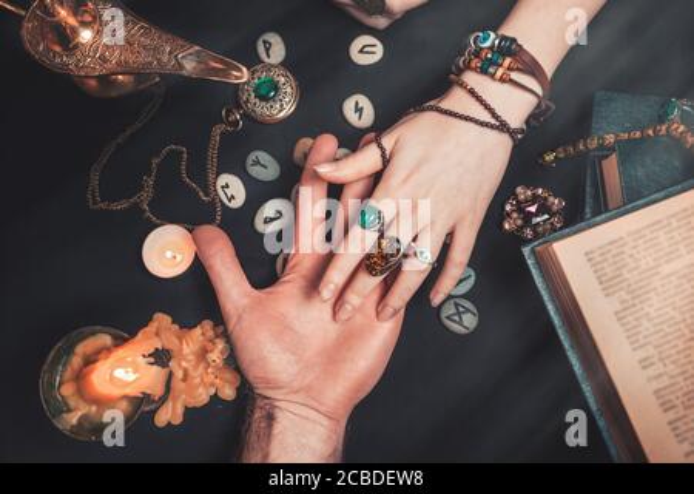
Estimate depth: the beaded bracelet @ (503,67).
Answer: around 0.646 m
Camera-to-gold chain necklace @ (253,101) range?
Answer: around 0.672 m
Tell me the distance from the viewpoint to the glass candle holder @ (56,383).
Answer: around 0.636 m
what is distance of the spot at (343,402) to the camera
Answer: around 0.634 m
What's the z-distance of the spot at (131,65) from the camera?
Answer: around 0.641 m
Please estimate how far the beaded bracelet @ (503,67) lies from the gold chain necklace @ (253,101).
Answer: around 0.175 m
